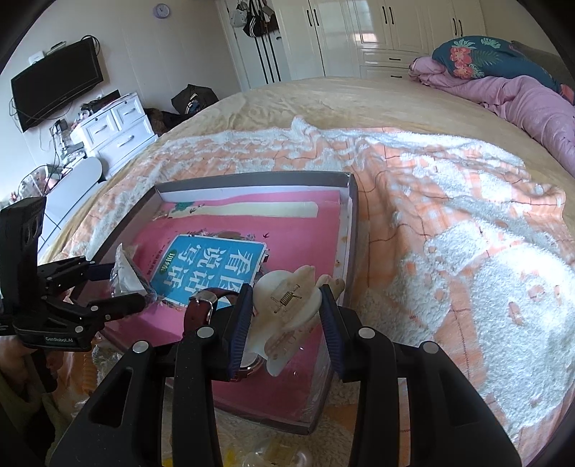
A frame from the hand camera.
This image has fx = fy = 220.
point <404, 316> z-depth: 13.0 cm
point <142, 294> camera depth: 16.2 cm
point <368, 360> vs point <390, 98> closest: Point <368, 360>
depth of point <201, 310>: 9.8 cm
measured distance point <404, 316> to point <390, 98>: 79.2 cm
